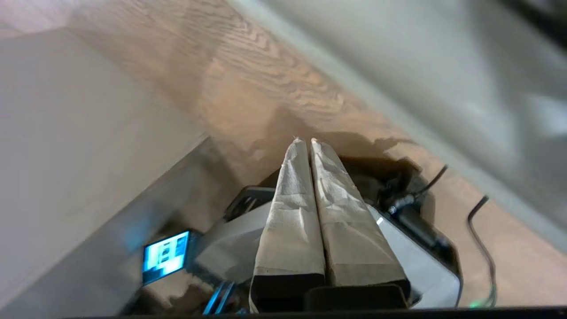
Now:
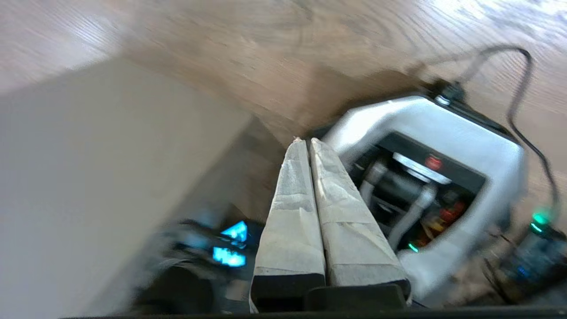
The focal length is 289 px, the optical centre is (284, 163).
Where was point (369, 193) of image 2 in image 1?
hidden
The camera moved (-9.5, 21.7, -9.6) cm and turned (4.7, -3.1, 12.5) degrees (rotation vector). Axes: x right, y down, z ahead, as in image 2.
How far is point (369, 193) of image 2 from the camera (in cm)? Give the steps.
Same point in image 1: hidden, so can't triangulate
Estimated depth ≈ 76.3 cm
